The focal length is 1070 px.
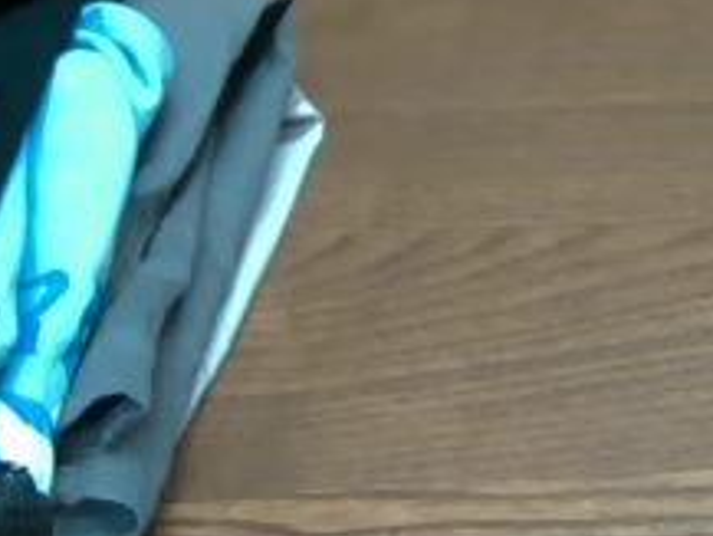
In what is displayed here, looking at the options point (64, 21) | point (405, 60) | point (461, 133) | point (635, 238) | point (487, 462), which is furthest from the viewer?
point (405, 60)

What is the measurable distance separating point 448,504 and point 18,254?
131 mm

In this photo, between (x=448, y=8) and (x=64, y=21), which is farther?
(x=448, y=8)

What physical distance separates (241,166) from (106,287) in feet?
0.342

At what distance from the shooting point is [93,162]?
0.316m

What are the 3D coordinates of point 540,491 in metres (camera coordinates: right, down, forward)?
(0.053, 0.063, 0.308)

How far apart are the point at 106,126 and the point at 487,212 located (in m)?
0.152

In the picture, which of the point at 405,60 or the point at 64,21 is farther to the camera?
the point at 405,60

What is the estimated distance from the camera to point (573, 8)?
0.545m

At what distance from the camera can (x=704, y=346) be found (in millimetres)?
343

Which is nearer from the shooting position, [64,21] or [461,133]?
[64,21]

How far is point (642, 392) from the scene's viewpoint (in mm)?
332

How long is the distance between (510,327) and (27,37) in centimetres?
17.6

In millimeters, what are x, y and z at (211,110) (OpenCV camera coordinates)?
(-46, -53, 365)

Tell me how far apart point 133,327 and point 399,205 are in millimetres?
150

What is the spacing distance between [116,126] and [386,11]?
262mm

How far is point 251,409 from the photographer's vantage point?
34.7 cm

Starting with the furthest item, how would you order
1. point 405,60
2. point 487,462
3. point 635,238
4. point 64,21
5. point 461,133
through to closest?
1. point 405,60
2. point 461,133
3. point 635,238
4. point 64,21
5. point 487,462

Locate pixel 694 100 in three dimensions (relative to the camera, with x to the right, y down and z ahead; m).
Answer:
(0.153, -0.075, 0.463)

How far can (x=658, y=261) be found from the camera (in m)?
0.379

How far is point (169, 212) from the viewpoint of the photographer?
0.350 meters

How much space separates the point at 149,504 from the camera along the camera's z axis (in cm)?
29.0

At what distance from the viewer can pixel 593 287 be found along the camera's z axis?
37.2 centimetres
